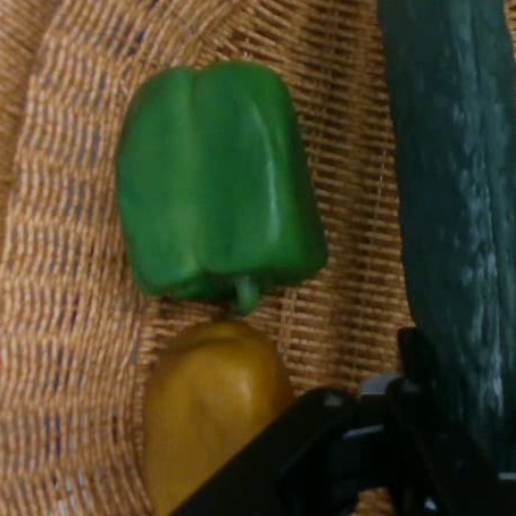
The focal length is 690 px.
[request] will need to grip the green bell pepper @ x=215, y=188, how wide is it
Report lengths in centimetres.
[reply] Approx. 6.6 centimeters
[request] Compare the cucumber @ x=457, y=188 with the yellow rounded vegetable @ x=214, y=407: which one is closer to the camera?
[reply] The cucumber
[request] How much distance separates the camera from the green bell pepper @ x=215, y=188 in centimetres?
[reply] Approx. 22.6 centimeters
